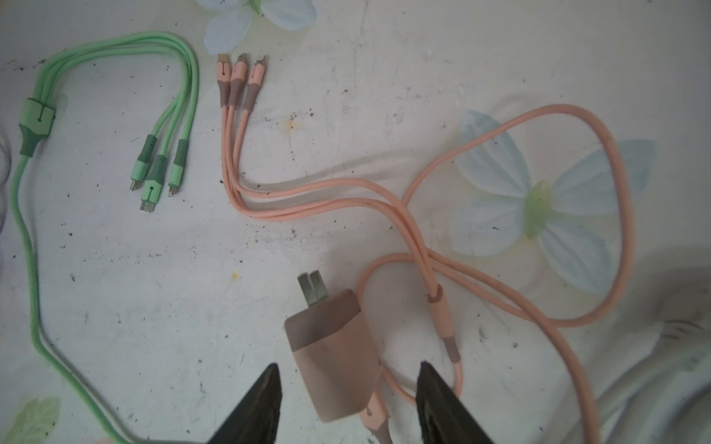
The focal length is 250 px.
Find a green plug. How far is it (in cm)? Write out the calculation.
Location: (154, 181)
Endpoints: (146, 211), (162, 155)
Apparent size = √((162 - 146)² + (211 - 155)²) = 58 px
Real size ≈ 4.0 cm
Distance = focal length · real size / apparent size = 250 · 4.0 / 58 = 17.2 cm
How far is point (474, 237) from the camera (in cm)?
14.7
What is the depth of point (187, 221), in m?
0.176
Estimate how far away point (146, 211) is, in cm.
17.9
